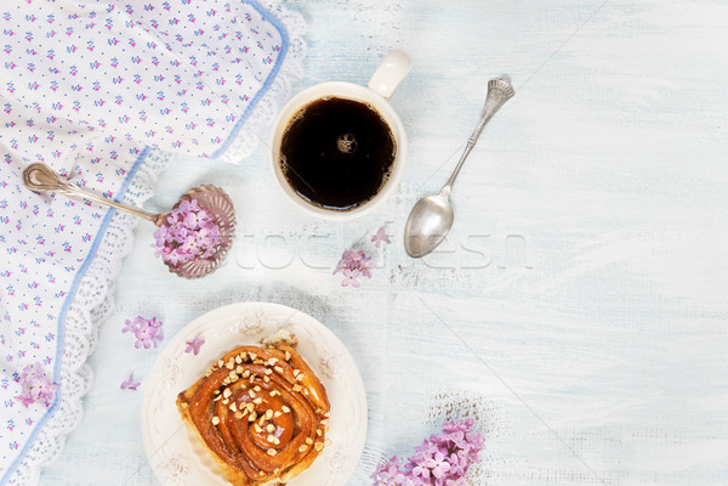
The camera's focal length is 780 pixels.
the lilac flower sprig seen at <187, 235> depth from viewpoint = 519 millimetres.
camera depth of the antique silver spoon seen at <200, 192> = 535 millimetres.
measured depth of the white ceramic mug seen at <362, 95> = 504 millimetres.
